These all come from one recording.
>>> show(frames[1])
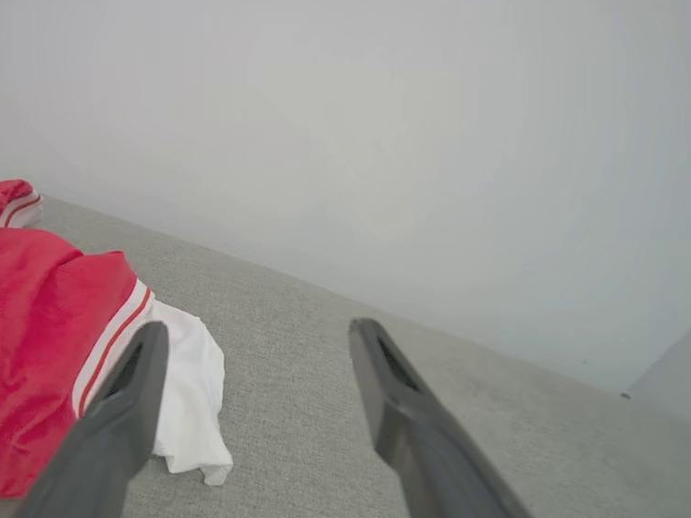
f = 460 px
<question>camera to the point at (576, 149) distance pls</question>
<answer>~58.7 cm</answer>
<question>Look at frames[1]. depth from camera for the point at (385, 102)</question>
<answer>~52.5 cm</answer>
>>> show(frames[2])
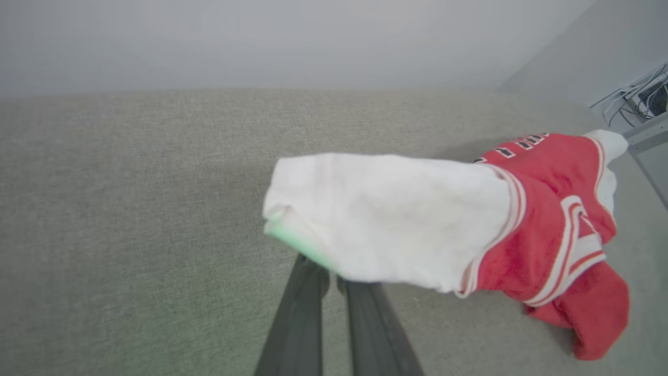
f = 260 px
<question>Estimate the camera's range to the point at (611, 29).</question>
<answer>~40.4 cm</answer>
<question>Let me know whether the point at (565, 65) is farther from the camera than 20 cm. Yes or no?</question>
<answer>yes</answer>
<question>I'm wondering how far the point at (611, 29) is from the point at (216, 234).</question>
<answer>~66.7 cm</answer>
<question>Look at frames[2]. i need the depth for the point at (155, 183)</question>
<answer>~19.0 cm</answer>
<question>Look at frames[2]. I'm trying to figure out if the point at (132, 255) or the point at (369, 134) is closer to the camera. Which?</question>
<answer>the point at (132, 255)</answer>
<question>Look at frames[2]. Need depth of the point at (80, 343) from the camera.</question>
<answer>~13.8 cm</answer>
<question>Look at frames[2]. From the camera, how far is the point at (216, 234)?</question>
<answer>~18.4 cm</answer>
